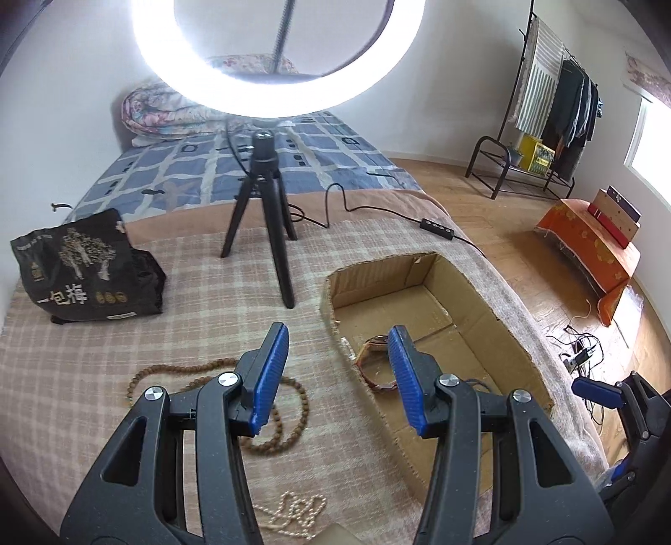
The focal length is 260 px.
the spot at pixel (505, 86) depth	141 cm
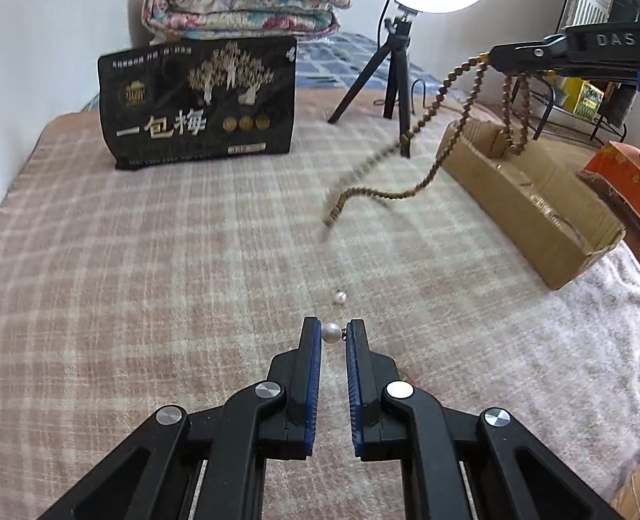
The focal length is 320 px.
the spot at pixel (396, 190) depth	36 cm
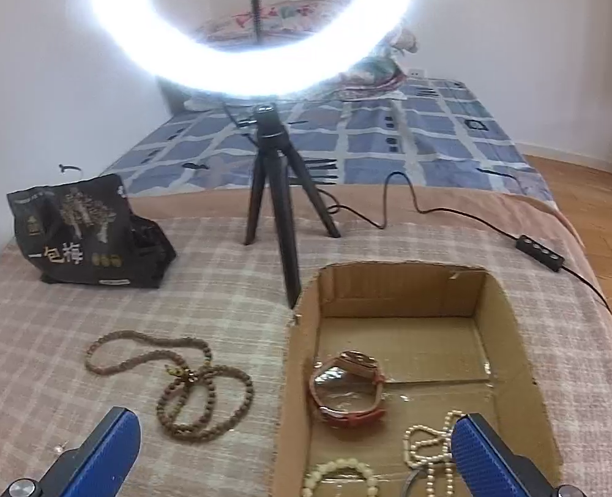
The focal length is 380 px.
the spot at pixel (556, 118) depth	138 cm
